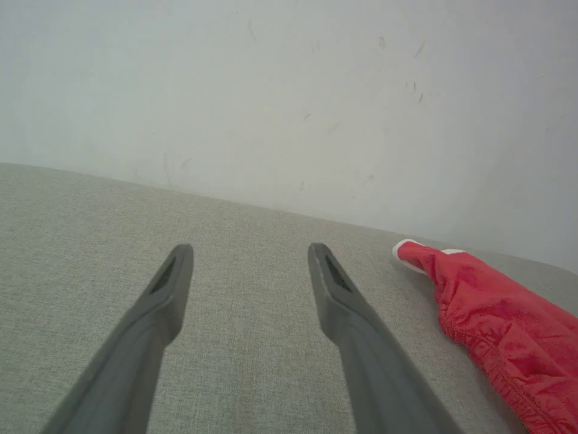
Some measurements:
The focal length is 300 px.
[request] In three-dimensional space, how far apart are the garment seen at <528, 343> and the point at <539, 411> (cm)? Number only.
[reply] 4.8
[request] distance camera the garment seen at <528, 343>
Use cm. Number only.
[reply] 23.6
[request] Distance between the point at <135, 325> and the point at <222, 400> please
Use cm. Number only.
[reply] 14.2
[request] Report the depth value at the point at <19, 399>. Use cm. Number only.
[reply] 14.6
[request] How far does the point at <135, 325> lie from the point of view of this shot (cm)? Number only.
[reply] 6.7
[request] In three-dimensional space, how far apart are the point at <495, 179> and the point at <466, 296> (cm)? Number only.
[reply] 44.3
